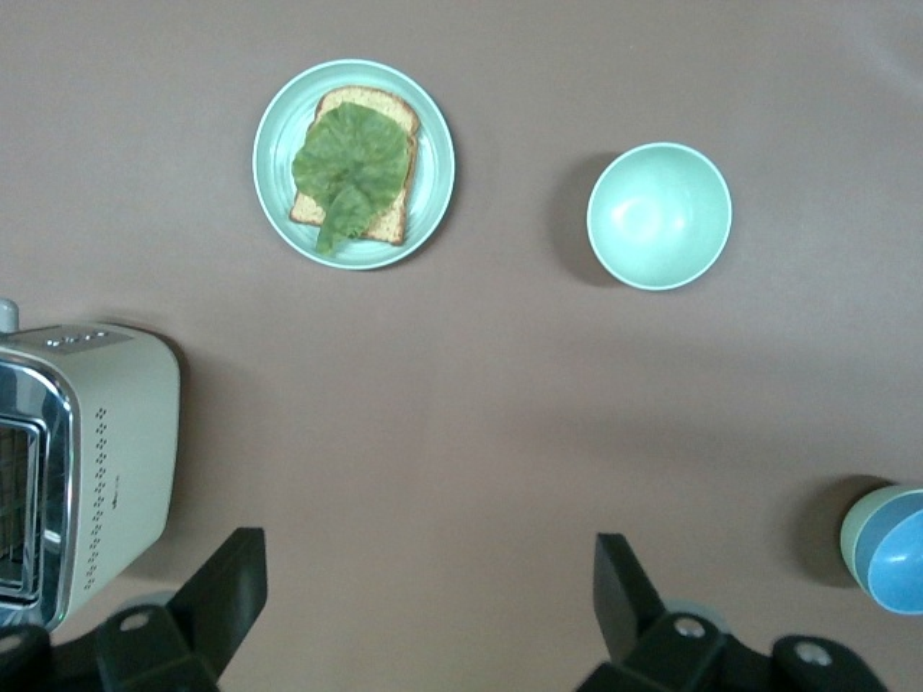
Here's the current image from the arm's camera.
Would the bowl at (x=658, y=212) go between two walls 300 millimetres apart?
Answer:
Yep
Could you estimate how far the bowl at (x=658, y=212) is from the camera in millimetres? Use a full sentence.
Answer:
The distance between the camera and the bowl at (x=658, y=212) comes out to 560 millimetres.
